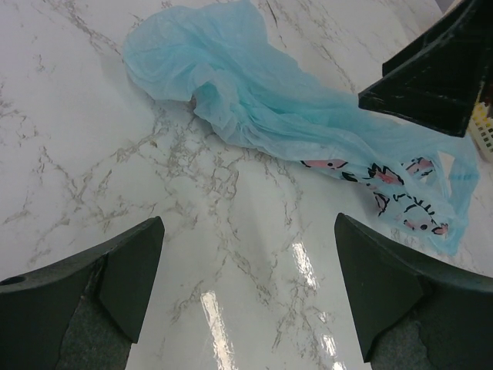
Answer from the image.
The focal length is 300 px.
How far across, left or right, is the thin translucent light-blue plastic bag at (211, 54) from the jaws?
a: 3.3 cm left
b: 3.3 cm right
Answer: a
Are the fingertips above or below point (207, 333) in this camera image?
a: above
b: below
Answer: a
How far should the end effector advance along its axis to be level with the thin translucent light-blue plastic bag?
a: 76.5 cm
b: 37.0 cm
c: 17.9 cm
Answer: c
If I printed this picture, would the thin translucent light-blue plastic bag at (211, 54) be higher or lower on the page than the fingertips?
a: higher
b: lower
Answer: a
